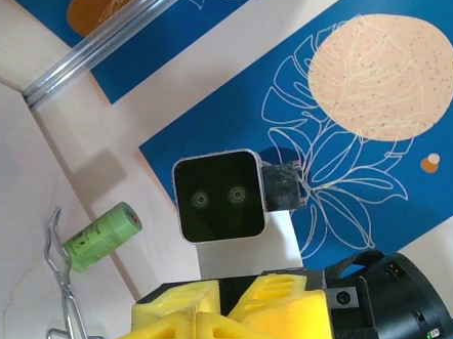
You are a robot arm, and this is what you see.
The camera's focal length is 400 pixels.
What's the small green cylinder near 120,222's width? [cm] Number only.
4.8
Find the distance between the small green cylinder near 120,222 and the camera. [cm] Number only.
54.5
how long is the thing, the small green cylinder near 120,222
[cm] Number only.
10.8
